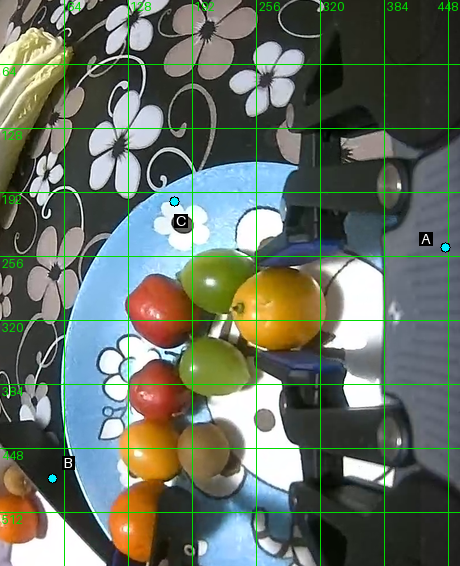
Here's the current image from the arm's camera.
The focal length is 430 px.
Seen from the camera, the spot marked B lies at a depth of 23 centimetres.
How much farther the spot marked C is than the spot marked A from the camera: 15 centimetres.
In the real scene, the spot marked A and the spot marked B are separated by 26 centimetres, point to point.
